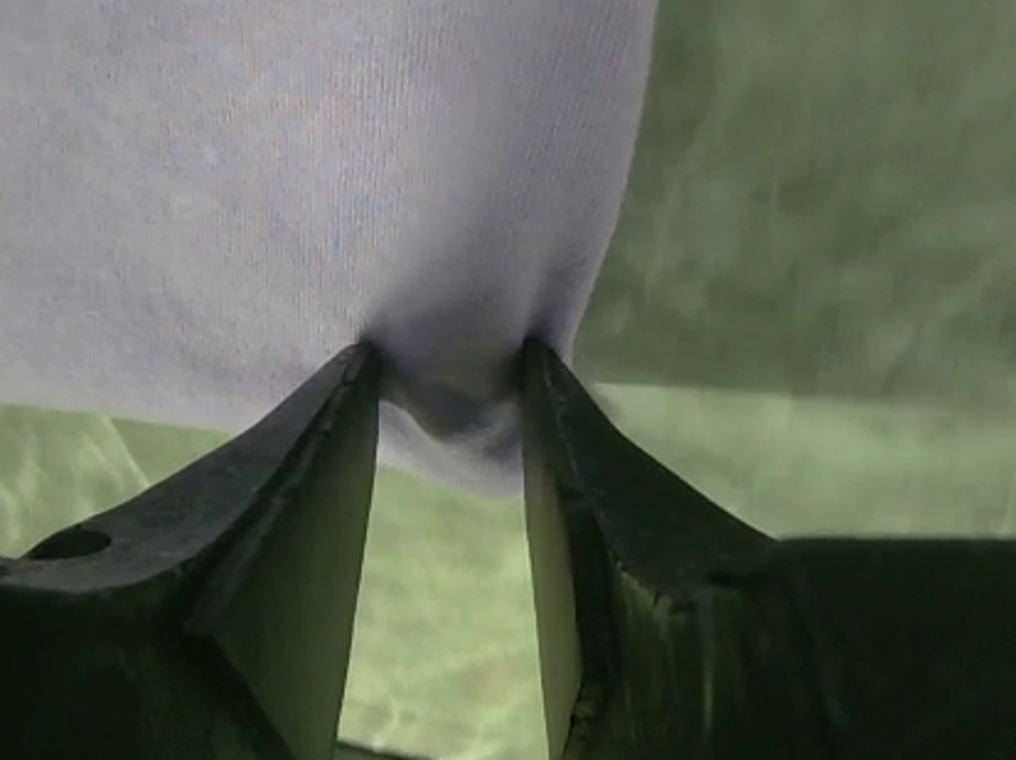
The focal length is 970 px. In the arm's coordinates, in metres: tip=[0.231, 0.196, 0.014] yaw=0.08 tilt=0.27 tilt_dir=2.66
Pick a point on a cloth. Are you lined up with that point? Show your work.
Cloth: at (163, 33)
Where the gripper would land: (447, 370)
Error right in the image ≈ -0.036 m
Error up in the image ≈ 0.053 m
Image right, in the arm's axes = (cos(yaw), sin(yaw)) = (cos(0.08), sin(0.08)) = (0.997, 0.080)
Image up, in the arm's axes = (-sin(yaw), cos(yaw)) = (-0.080, 0.997)
Move = error right × image right + error up × image up = -0.036 × (0.997, 0.080) + 0.053 × (-0.080, 0.997) = (-0.040, 0.050) m
Target = tip + move = (0.231, 0.196) + (-0.040, 0.050) = (0.191, 0.246) m
Distance to move = √((-0.040)² + 0.050²) = 0.064 m
Lined up (within 0.02 m)? 0.064 ≥ 0.02, so no
